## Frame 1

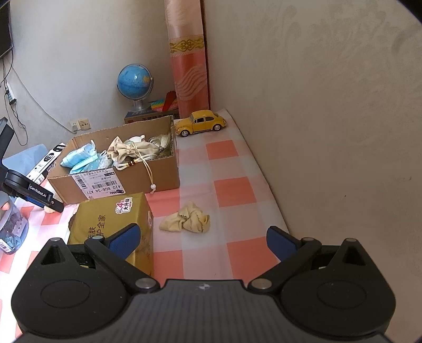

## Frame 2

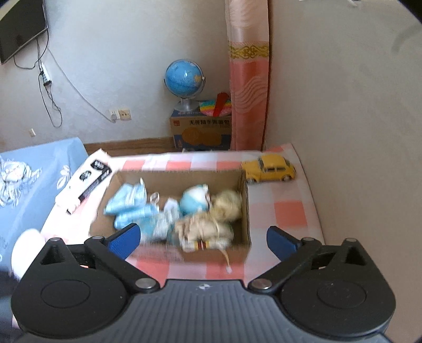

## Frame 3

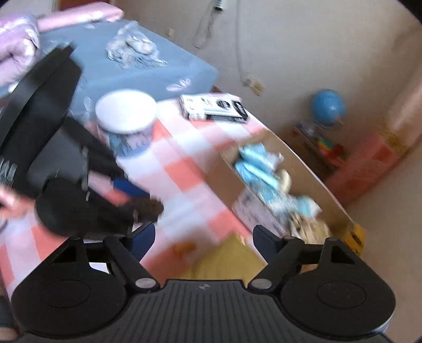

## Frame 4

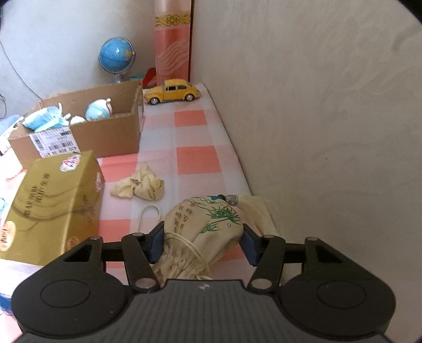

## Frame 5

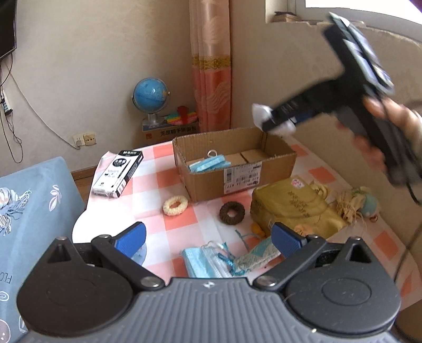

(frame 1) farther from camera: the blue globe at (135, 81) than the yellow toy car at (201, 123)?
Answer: Yes.
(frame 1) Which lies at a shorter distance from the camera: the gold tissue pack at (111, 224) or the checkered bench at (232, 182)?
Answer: gold tissue pack
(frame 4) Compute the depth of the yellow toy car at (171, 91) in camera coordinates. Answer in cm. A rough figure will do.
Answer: 37
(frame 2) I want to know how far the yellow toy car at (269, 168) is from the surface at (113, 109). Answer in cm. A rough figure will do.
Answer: 124
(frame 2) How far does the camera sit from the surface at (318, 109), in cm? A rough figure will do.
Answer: 30
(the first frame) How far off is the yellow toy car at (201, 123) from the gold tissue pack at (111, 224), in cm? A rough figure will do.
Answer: 30
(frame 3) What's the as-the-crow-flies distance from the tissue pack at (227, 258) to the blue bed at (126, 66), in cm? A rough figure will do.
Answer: 75
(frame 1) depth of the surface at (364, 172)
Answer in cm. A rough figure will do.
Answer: 11
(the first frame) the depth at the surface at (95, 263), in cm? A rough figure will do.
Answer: 7
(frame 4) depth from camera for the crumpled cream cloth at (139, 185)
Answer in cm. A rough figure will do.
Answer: 20
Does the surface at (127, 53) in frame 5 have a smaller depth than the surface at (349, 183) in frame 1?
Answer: No.
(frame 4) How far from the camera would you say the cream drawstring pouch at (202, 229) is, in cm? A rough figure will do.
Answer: 13
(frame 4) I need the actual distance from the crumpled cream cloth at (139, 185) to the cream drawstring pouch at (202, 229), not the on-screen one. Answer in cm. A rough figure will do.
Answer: 10
